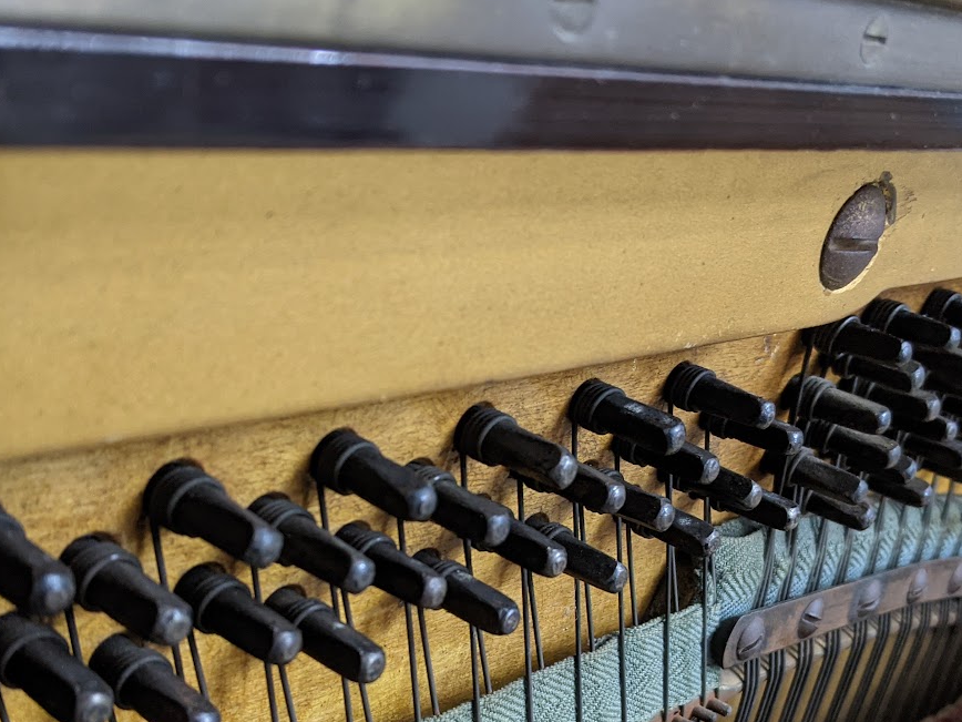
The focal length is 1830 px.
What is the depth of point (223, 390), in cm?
23.2
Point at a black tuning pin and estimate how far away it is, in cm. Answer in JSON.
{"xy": [0, 556], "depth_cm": 21.7}
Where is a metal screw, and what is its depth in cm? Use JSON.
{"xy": [853, 237], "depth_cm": 30.6}
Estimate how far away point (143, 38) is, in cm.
19.5
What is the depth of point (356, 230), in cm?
23.2
